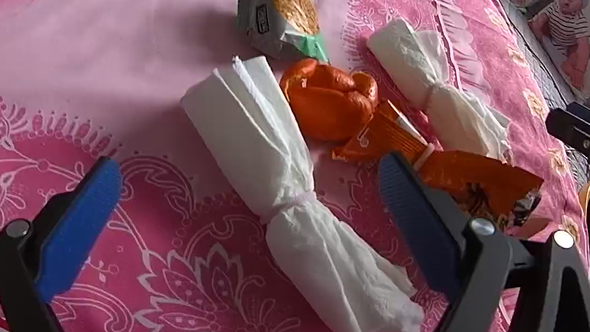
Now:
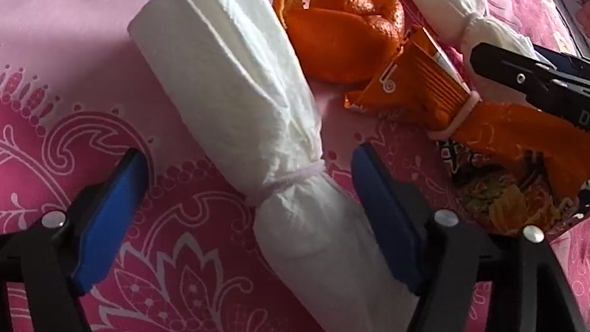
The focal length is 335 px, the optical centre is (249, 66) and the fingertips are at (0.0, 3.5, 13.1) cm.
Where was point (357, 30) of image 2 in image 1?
[340, 103]
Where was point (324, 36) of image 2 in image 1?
[316, 107]
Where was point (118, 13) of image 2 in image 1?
[164, 84]
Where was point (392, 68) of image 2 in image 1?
[365, 130]
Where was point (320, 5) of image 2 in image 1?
[314, 84]
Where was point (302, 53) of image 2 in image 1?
[300, 119]
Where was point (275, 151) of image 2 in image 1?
[281, 183]
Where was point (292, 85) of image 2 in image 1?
[293, 140]
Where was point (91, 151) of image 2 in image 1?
[146, 184]
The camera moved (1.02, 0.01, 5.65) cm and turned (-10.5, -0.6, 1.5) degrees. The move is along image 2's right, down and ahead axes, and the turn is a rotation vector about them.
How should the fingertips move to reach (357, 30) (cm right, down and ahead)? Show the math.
Match in image 1: (340, 103)
Lens distortion: too large to triangulate
Estimated depth ~ 13.3 cm
Right of the camera ~ 4.5 cm
Down from the camera ~ -1.5 cm
From the fingertips = (right, down, depth) - fingertips = (4.5, -1.5, 13.3) - (0.0, 3.5, 13.1) = (4.5, -5.0, 0.2) cm
Between the fingers? no
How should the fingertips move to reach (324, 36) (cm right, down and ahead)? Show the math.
Match in image 1: (316, 107)
Lens distortion: small
Corrected for the turn = (316, 107) rotated by (10.5, 0.6, -1.5) degrees = (320, 44)
Shift in y = 44 - 36 = 8 px, too small to triangulate
Estimated depth ~ 13.8 cm
Right of the camera = (x - centre x) * depth / focal length = (324 - 249) * 13.8 / 335 = 3.1 cm
Down from the camera = (y - centre y) * depth / focal length = (36 - 66) * 13.8 / 335 = -1.2 cm
From the fingertips = (right, down, depth) - fingertips = (3.1, -1.2, 13.8) - (0.0, 3.5, 13.1) = (3.1, -4.7, 0.7) cm
Between the fingers? no
